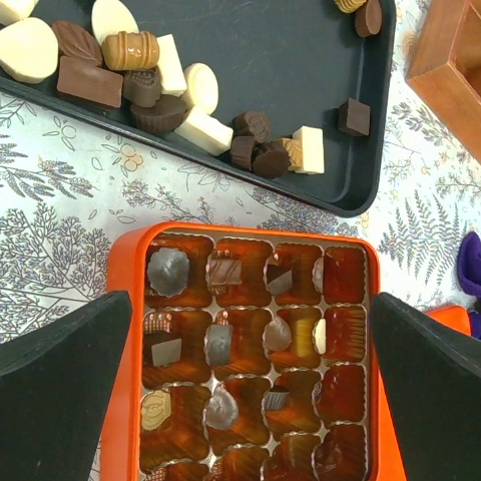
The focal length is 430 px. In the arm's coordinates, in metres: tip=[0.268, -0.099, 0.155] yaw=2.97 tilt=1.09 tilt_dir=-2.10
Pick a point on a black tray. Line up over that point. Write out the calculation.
Black tray: at (285, 52)
Going straight down, the gripper lands at: (122, 294)
Error right in the picture ≈ 0.125 m
Error up in the picture ≈ 0.199 m
Picture right, in the arm's axes = (cos(yaw), sin(yaw)) = (cos(2.97), sin(2.97)) = (-0.985, 0.171)
Picture up, in the arm's axes = (-sin(yaw), cos(yaw)) = (-0.171, -0.985)
Move = error right × picture right + error up × picture up = 0.125 × (-0.985, 0.171) + 0.199 × (-0.171, -0.985) = (-0.157, -0.175) m
New position = tip + move = (0.268, -0.099) + (-0.157, -0.175) = (0.111, -0.274) m
Distance to move = √((-0.157)² + (-0.175)²) = 0.235 m
Already lined up (within 0.02 m)? 0.235 ≥ 0.02, so no
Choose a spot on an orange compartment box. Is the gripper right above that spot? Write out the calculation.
Orange compartment box: at (324, 440)
Going straight down, the gripper lands at: (122, 294)
Error right in the picture ≈ 0.133 m
Error up in the picture ≈ -0.101 m
Picture right, in the arm's axes = (cos(yaw), sin(yaw)) = (cos(2.97), sin(2.97)) = (-0.985, 0.171)
Picture up, in the arm's axes = (-sin(yaw), cos(yaw)) = (-0.171, -0.985)
Move = error right × picture right + error up × picture up = 0.133 × (-0.985, 0.171) + (-0.101) × (-0.171, -0.985) = (-0.114, 0.122) m
New position = tip + move = (0.268, -0.099) + (-0.114, 0.122) = (0.154, 0.023) m
Distance to move = √((-0.114)² + 0.122²) = 0.167 m
Lined up (within 0.02 m)? 0.167 ≥ 0.02, so no
